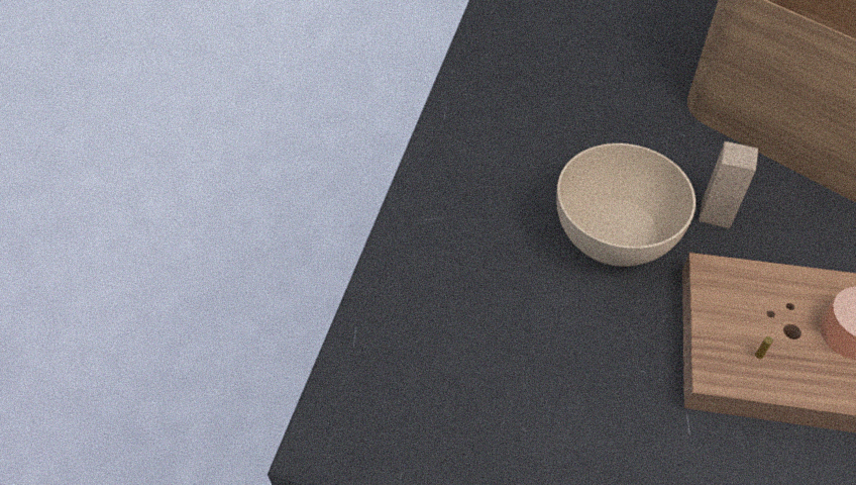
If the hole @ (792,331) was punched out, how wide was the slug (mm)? 12
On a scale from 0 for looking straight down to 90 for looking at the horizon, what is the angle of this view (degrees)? 37
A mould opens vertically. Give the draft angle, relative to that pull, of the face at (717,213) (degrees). 0
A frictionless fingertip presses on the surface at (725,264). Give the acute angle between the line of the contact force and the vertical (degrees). 0
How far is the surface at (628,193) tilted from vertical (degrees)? 40
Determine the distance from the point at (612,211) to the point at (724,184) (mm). 87
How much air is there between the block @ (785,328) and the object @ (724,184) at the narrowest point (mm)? 46
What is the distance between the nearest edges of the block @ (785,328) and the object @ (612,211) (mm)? 12
